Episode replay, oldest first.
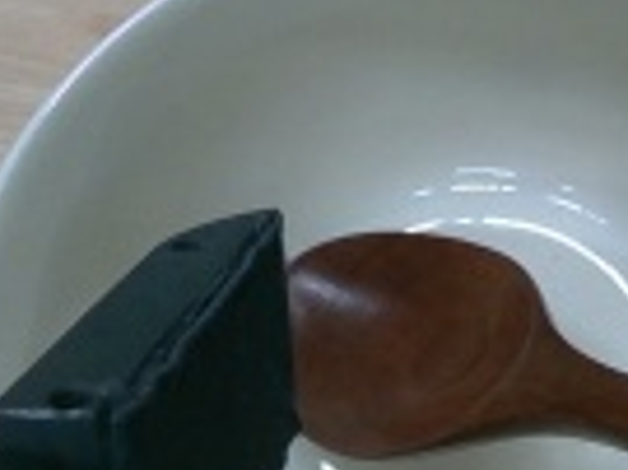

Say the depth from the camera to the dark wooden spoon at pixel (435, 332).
The depth is 154mm.
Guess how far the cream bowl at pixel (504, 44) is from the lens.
Close to 170mm.
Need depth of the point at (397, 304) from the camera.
I'd say 161mm.
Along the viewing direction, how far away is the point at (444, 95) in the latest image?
I'd say 181mm.
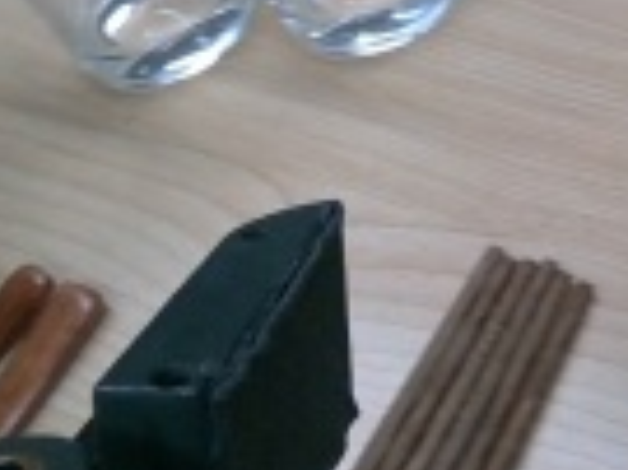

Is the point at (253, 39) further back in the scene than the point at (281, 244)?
yep
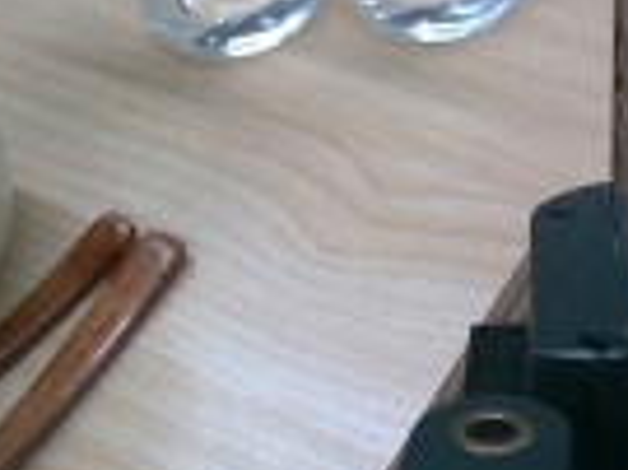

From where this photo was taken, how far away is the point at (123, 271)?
Roughly 309mm from the viewpoint.
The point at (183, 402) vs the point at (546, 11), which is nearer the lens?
It's the point at (183, 402).
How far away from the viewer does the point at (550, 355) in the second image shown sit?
237mm, roughly.
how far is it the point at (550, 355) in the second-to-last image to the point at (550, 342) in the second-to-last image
Close to 5mm.
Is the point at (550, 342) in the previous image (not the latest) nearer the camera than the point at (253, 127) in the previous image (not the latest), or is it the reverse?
It's the point at (550, 342) in the previous image (not the latest).
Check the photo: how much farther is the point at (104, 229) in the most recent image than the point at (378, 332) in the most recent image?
It's 43mm deeper.
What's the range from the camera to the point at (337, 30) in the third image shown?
Depth: 360mm.
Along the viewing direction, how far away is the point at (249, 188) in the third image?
The camera is 325mm from the point at (249, 188) in the third image.
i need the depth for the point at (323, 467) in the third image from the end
Roughly 187mm from the viewpoint.
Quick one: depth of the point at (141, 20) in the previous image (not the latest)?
Roughly 336mm.
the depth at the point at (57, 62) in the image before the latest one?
Estimated at 381mm.
